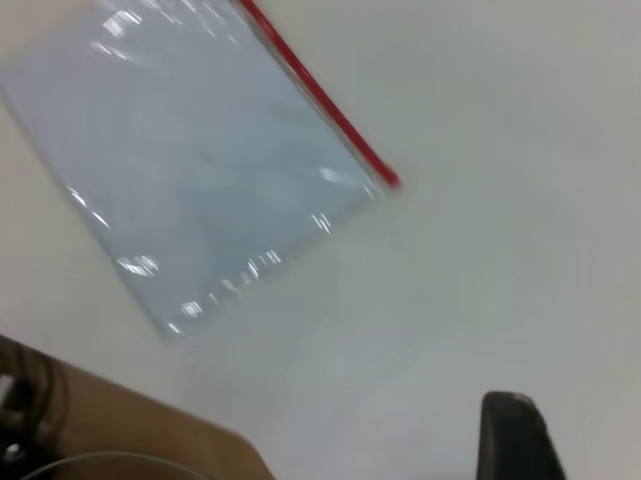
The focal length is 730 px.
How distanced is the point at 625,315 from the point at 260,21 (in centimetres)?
40.2

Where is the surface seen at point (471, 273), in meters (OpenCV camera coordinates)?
(0.122, 0.027, 0.591)

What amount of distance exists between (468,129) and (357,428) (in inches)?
10.48

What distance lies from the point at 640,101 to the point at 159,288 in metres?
0.432

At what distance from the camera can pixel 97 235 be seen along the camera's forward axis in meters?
0.632

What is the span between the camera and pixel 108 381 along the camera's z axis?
60.0 cm

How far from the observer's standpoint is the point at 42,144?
2.168 feet

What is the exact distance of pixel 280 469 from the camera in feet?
1.853

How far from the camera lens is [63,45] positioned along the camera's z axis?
685 mm

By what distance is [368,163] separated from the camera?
62.5cm

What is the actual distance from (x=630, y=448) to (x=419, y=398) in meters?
0.158

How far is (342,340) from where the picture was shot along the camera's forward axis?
0.587 metres

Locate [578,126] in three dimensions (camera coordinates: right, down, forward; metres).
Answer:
(0.217, -0.096, 0.617)

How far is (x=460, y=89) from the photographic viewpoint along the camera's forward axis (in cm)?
63.6
